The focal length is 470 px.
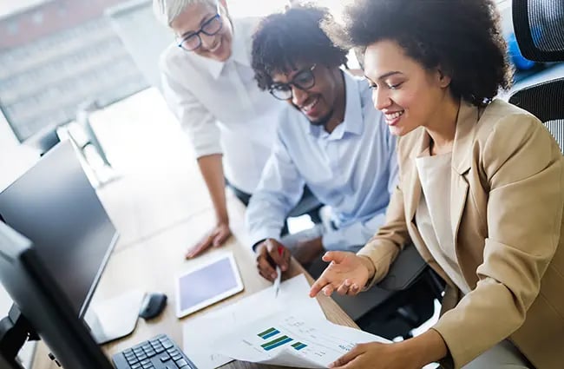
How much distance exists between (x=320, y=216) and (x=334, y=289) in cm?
90

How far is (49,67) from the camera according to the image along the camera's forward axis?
9.01ft

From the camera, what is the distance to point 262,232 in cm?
136

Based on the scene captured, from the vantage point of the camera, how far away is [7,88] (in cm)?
264

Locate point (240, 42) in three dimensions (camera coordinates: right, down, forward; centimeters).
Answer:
(-13, -46, 152)

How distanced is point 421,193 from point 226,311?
0.54 meters

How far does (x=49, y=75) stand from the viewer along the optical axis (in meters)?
2.74

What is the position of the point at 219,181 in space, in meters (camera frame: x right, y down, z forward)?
(-0.23, -0.01, 1.70)

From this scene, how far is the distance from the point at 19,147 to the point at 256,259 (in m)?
1.35

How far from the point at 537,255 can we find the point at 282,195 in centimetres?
91

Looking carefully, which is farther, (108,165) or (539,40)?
(108,165)

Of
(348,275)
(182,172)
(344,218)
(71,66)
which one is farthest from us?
(71,66)

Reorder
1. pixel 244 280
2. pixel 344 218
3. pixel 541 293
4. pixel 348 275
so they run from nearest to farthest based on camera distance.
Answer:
1. pixel 541 293
2. pixel 348 275
3. pixel 244 280
4. pixel 344 218

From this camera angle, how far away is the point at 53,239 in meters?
1.02

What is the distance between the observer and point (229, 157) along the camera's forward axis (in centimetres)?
188

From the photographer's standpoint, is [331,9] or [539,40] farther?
[331,9]

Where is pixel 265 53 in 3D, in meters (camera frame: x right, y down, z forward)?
(-0.05, -0.36, 1.28)

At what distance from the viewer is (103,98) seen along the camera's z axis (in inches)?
113

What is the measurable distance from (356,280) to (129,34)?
202 cm

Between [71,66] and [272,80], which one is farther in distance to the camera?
[71,66]

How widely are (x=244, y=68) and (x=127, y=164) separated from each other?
1351 millimetres

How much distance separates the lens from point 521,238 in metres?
0.77

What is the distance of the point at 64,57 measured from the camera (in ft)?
9.09
